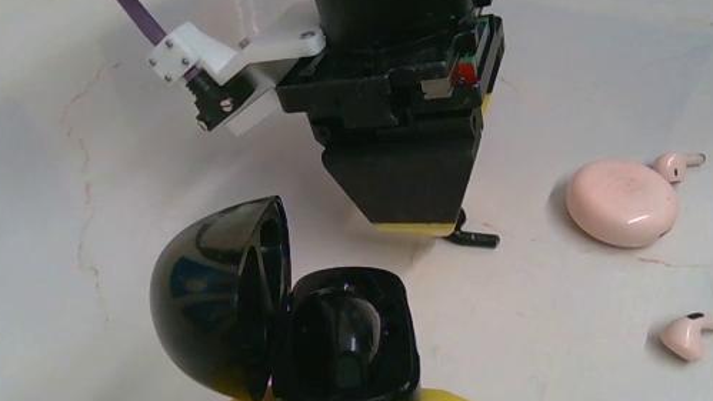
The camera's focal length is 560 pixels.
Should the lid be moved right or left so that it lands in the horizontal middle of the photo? Right.
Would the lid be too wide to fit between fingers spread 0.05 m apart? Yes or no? No.
